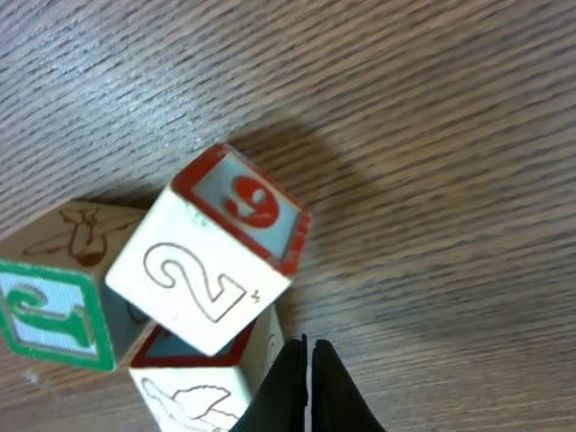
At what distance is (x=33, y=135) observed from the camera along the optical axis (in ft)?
0.351

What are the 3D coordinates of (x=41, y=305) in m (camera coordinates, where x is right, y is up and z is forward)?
(-0.056, -0.020, 0.091)

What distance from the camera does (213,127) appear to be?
0.311ft

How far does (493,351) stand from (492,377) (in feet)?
0.034

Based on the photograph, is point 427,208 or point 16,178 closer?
point 427,208

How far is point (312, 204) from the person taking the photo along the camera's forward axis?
9.8cm

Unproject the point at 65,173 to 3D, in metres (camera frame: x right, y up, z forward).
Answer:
(-0.061, 0.012, 0.110)

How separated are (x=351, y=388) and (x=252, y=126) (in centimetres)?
6.0

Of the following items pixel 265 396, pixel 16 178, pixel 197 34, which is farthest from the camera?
pixel 16 178

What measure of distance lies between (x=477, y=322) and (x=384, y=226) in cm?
3.9

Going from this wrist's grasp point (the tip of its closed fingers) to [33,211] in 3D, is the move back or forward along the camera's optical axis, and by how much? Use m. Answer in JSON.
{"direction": "forward", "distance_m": 0.024}

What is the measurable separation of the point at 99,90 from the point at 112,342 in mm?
60

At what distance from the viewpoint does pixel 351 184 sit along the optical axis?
3.69 inches

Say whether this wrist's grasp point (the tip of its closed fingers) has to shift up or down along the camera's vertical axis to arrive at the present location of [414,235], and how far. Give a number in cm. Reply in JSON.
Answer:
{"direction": "up", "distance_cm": 3.0}

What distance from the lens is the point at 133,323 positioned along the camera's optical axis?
0.325 ft

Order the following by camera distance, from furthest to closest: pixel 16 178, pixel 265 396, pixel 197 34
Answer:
pixel 16 178 > pixel 197 34 > pixel 265 396

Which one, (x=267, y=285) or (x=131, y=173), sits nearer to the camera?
(x=267, y=285)

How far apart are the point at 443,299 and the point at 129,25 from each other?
102mm

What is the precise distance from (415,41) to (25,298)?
4.00 inches

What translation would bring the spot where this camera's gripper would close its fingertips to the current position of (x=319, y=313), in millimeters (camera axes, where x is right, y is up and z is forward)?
(5, 6, 19)

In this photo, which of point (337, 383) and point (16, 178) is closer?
point (337, 383)

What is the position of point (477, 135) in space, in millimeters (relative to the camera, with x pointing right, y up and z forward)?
(41, 18, 82)

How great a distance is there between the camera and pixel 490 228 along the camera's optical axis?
91 millimetres

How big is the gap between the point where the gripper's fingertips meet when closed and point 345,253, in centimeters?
2.8

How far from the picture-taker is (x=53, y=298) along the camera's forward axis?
0.089 m

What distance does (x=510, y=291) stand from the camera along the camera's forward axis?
0.097 metres

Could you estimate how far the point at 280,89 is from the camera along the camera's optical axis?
0.286 feet
